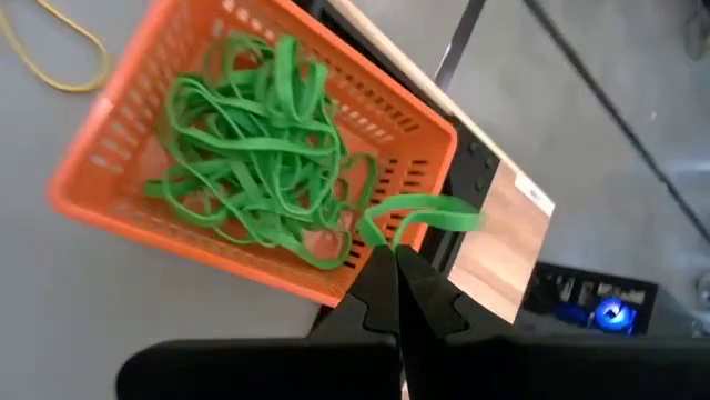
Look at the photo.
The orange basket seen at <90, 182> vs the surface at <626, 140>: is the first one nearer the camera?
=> Yes.
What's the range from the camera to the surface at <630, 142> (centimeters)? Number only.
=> 219.3
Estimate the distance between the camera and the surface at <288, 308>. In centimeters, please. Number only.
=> 21.7
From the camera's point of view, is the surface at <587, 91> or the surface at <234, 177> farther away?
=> surface at <587, 91>
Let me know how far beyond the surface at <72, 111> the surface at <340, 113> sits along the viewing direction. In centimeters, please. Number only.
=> 5.2
